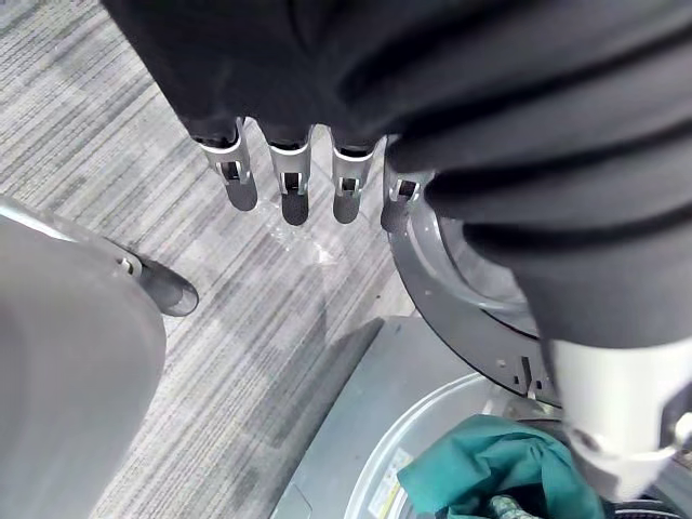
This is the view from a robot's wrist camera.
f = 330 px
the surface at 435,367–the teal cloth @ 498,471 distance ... 17.0 cm
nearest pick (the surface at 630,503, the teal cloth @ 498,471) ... The surface at 630,503
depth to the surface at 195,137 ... 11.8 cm
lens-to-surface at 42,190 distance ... 48.4 cm
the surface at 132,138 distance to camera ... 54.2 cm
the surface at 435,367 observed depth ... 50.6 cm
